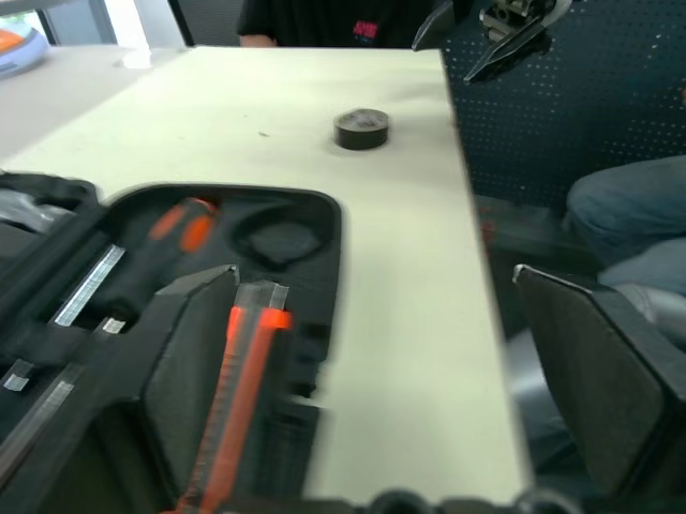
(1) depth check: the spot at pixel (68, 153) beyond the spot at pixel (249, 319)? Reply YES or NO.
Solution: YES.
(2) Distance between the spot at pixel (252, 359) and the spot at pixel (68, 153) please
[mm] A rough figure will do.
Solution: 297
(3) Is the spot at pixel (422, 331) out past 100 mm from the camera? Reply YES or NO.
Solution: YES.
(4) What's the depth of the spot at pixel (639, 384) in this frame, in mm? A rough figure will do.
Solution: 63
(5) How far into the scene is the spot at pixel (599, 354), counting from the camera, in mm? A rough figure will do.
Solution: 72
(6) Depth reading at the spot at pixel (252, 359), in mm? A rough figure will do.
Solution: 155
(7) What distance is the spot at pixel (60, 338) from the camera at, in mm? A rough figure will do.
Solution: 167
